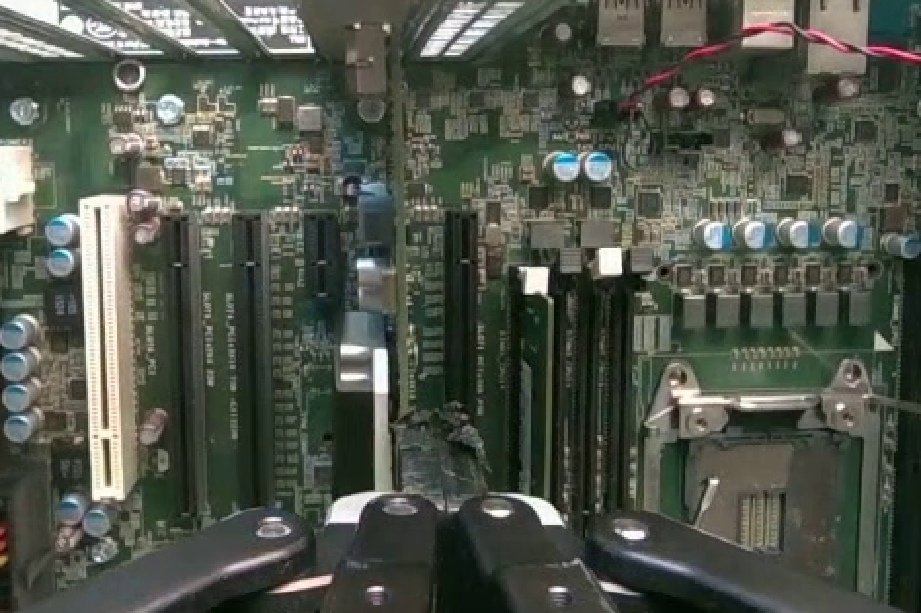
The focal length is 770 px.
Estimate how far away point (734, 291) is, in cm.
23.2
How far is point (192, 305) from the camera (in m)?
0.221
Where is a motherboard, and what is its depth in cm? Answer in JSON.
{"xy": [625, 287], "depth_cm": 22.2}
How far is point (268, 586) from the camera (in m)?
0.093
